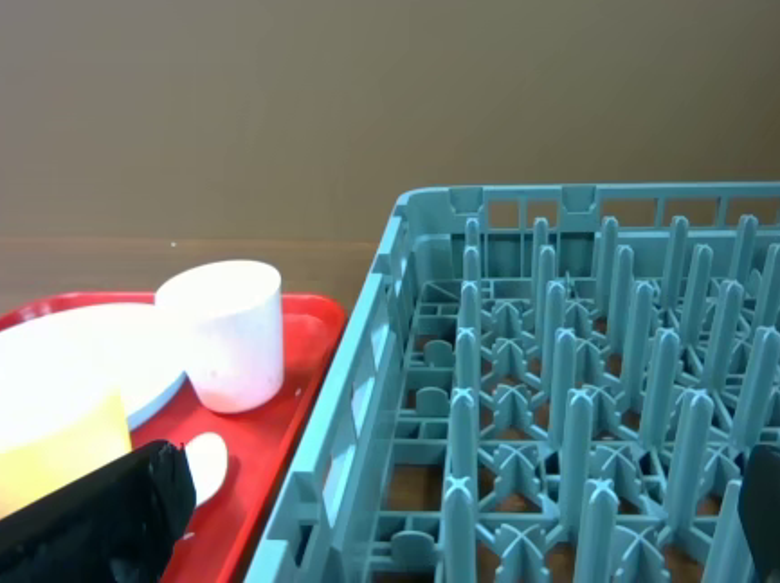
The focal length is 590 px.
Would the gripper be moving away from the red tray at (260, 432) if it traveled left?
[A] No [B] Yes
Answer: [A]
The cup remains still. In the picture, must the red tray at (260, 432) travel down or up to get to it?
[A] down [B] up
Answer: [B]
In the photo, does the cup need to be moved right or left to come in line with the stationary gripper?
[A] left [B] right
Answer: [B]
